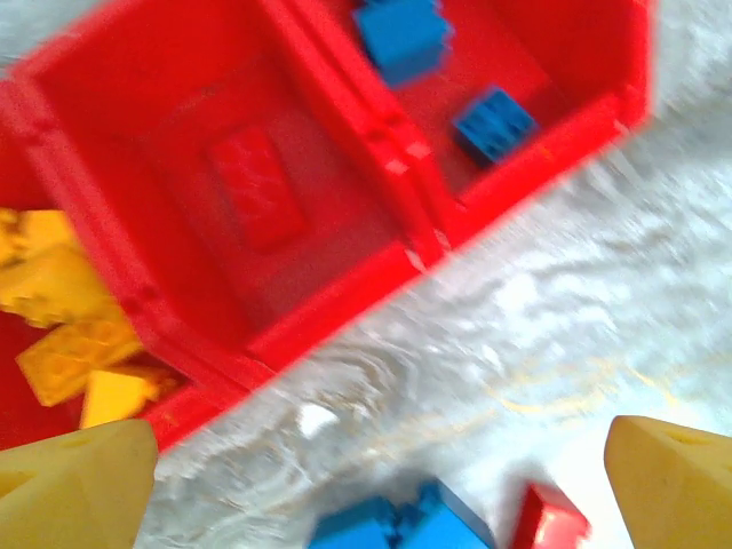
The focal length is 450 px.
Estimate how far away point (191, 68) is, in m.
0.244
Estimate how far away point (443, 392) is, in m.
0.248
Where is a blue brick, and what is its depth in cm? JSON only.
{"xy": [494, 126], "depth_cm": 23.4}
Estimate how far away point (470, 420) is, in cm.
24.5
